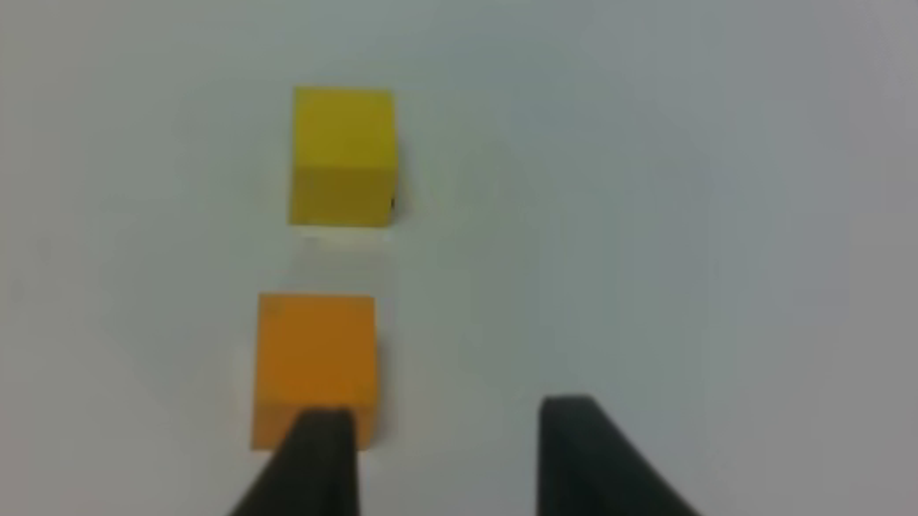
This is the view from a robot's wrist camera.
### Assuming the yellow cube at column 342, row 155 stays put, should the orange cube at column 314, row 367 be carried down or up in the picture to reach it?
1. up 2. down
1

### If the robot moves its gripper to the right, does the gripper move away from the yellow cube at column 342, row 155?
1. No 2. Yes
2

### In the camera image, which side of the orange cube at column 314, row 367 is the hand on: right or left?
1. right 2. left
1

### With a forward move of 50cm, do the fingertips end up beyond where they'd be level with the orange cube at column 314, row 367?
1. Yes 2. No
1

